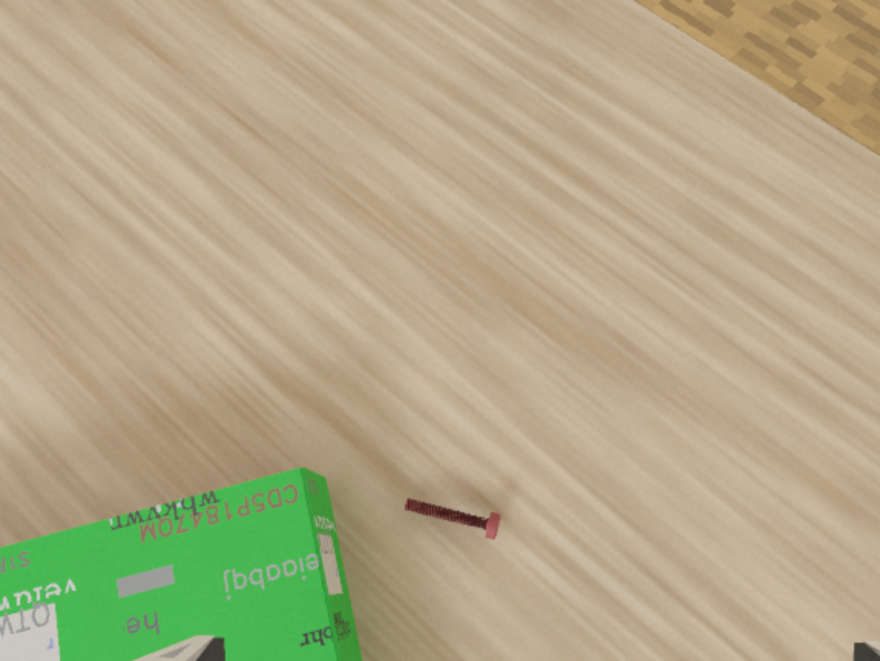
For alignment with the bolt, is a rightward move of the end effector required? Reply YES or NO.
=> NO
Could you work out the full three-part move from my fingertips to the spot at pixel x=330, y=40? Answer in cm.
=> Move the gripper 6.4 centimeters to the left, 15.7 centimeters up and 15.0 centimeters forward.
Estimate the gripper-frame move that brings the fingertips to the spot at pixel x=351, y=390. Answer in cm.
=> It needs 5.0 centimeters to the left, 3.5 centimeters up and 10.5 centimeters forward.
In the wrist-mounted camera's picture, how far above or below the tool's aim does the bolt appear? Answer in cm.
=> Estimate: 0.1 centimeters up.
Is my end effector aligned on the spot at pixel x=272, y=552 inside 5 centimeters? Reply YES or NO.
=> NO
